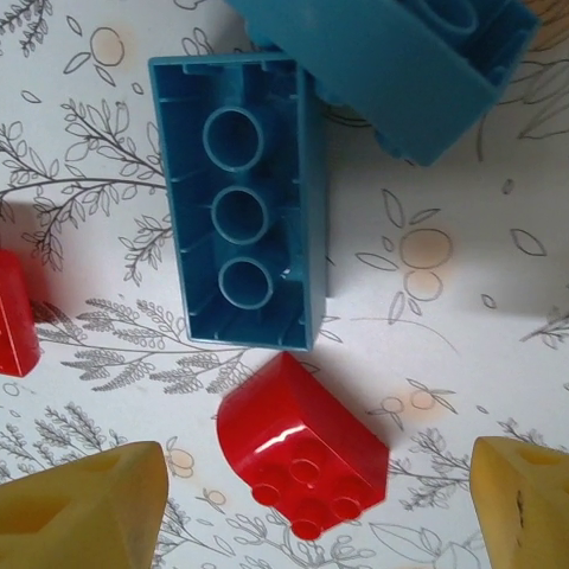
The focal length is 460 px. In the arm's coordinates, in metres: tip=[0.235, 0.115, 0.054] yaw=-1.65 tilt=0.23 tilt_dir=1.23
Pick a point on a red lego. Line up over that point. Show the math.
Red lego: at (304, 455)
Going straight down, the gripper lands at: (350, 351)
Gap right in the image ≈ -0.009 m
Gap up in the image ≈ -0.022 m
Image right, in the arm's axes = (cos(yaw), sin(yaw)) = (cos(-1.65), sin(-1.65)) = (-0.079, -0.997)
Image up, in the arm's axes = (-sin(yaw), cos(yaw)) = (0.997, -0.079)
Move = gap right · image right + gap up · image up = -0.009 · (-0.079, -0.997) + (-0.022) · (0.997, -0.079) = (-0.021, 0.011) m
New position = tip + move = (0.235, 0.115) + (-0.021, 0.011) = (0.214, 0.126) m
Distance to move = √((-0.021)² + 0.011²) = 0.024 m
Lined up to begin with (within 0.02 m)? 0.024 ≥ 0.02, so no
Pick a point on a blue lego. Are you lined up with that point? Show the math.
Blue lego: at (404, 61)
Going straight down, the gripper lands at: (350, 351)
Gap right in the image ≈ 0.013 m
Gap up in the image ≈ 0.073 m
Image right, in the arm's axes = (cos(yaw), sin(yaw)) = (cos(-1.65), sin(-1.65)) = (-0.079, -0.997)
Image up, in the arm's axes = (-sin(yaw), cos(yaw)) = (0.997, -0.079)
Move = gap right · image right + gap up · image up = 0.013 · (-0.079, -0.997) + 0.073 · (0.997, -0.079) = (0.072, -0.019) m
New position = tip + move = (0.235, 0.115) + (0.072, -0.019) = (0.307, 0.096) m
Distance to move = √(0.072² + (-0.019)²) = 0.074 m
Lined up (within 0.02 m)? 0.074 ≥ 0.02, so no
